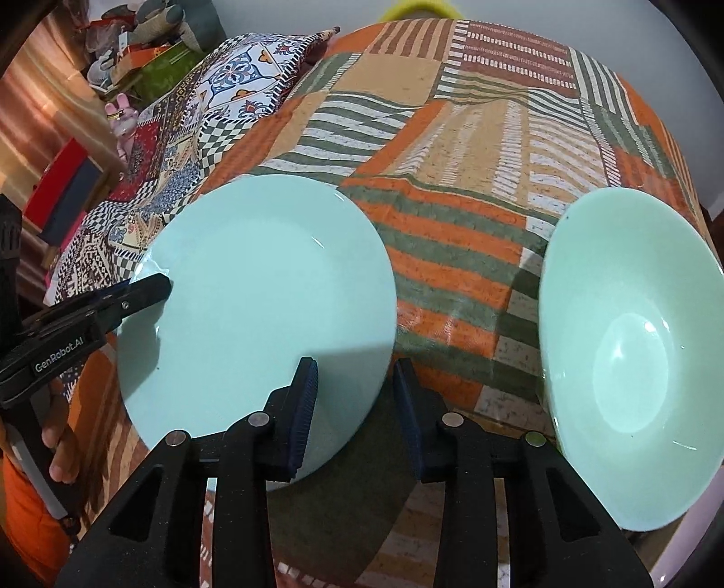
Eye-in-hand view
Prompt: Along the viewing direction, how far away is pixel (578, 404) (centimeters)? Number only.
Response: 8.7

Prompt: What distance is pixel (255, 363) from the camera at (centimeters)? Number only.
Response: 13.4

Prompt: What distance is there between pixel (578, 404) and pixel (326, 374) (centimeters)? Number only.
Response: 11.6

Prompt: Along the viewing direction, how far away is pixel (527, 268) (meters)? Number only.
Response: 0.121

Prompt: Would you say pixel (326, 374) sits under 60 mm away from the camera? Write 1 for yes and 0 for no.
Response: 0

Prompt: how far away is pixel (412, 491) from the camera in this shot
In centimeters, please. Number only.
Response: 9.5

